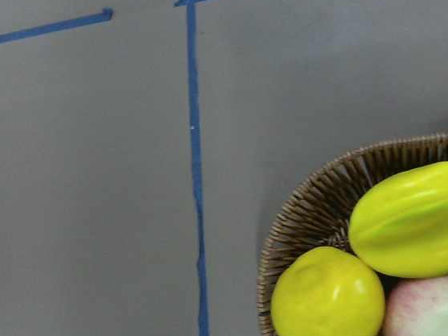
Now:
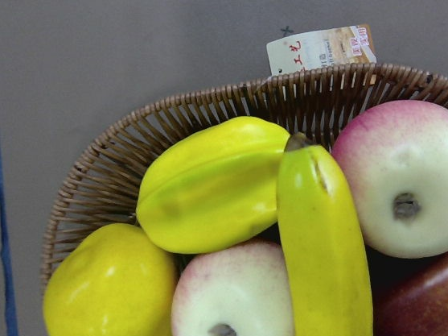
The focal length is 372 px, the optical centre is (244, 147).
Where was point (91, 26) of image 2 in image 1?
[286, 77]
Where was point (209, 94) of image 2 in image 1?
[420, 141]
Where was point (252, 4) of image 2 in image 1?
[436, 61]
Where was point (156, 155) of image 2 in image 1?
[354, 189]
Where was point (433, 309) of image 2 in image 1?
out of view
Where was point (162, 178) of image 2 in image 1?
[381, 211]
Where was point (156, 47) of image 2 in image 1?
[344, 96]
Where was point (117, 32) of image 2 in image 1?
[309, 82]
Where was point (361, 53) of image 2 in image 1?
out of view
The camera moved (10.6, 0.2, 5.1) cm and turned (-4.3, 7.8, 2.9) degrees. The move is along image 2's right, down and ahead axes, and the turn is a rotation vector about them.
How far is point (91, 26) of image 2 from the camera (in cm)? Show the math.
In image 1: (286, 77)
Lens distortion: small
With the camera's turn undone = (286, 77) rotated by (4.3, -7.8, -2.9) degrees = (231, 47)
Shift in x = 231 − 91 = 140 px
Pixels from centre = 231 − 244 = -13 px
Depth = (focal length × move right − pixels from centre × move ahead) / shift = (372 × 10.6 − (-13) × 5.1) / 140 = (3943.2 − (-66.3)) / 140 = 4009.5 / 140 = 28.6 cm
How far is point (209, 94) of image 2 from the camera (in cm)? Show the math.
In image 1: (420, 141)
Lens distortion: small
With the camera's turn undone = (420, 141) rotated by (4.3, -7.8, -2.9) degrees = (361, 107)
Shift in x = 361 − 209 = 152 px
Pixels from centre = 361 − 244 = 117 px
Depth = (focal length × move right − pixels from centre × move ahead) / shift = (372 × 10.6 − 117 × 5.1) / 152 = (3943.2 − 596.7) / 152 = 3346.5 / 152 = 22.0 cm
